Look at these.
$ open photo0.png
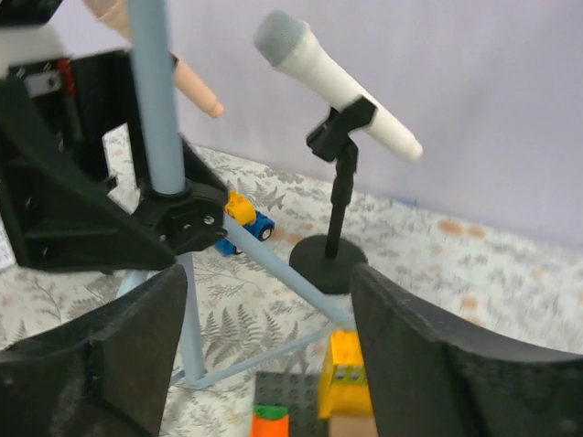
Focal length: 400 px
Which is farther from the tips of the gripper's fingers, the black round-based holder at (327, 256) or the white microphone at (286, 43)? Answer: the black round-based holder
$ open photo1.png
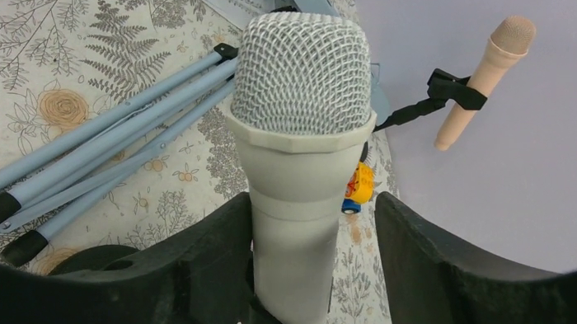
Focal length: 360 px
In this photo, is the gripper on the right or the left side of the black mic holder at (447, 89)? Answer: left
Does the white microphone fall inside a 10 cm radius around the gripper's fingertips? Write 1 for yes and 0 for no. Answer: 1
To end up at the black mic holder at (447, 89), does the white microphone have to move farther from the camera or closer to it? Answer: farther
